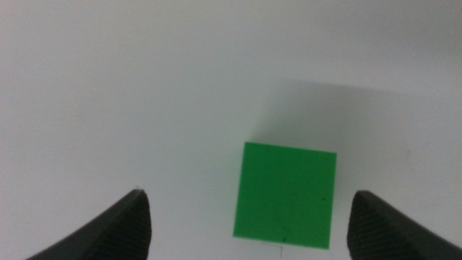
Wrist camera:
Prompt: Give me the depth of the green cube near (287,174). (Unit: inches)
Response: I'd say 7.0 inches.

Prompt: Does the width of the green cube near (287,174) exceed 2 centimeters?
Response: Yes

